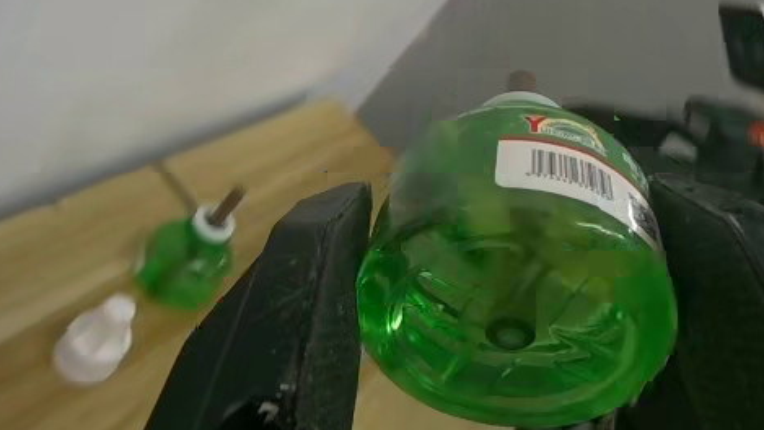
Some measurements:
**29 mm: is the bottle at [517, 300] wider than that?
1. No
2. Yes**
2

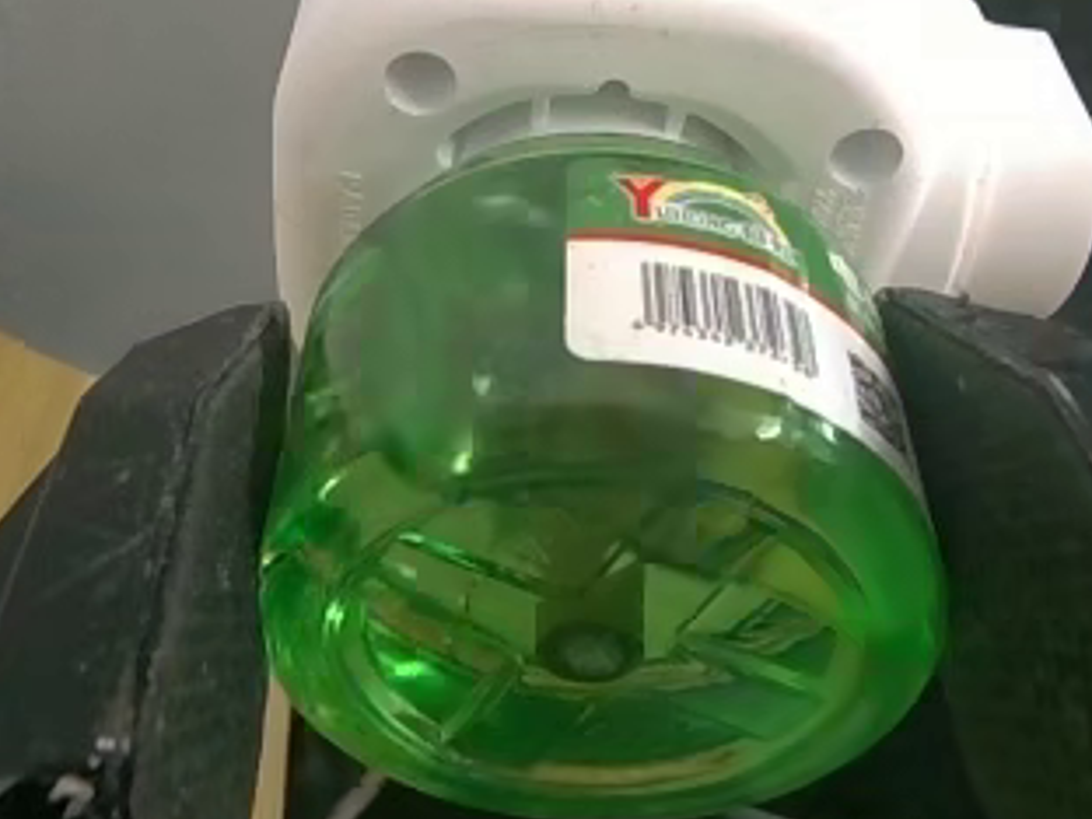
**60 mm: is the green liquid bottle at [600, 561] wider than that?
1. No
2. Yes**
1

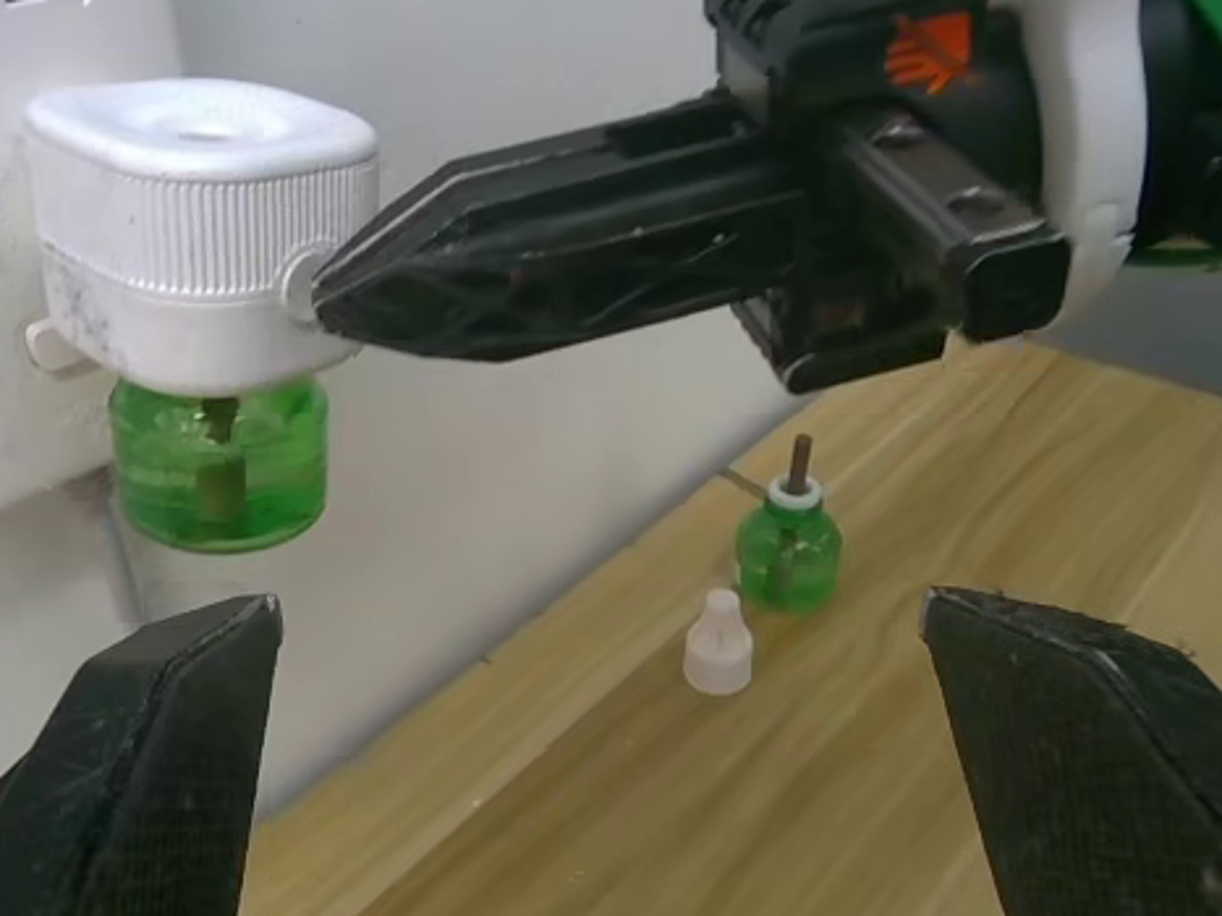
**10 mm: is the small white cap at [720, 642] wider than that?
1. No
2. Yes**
2

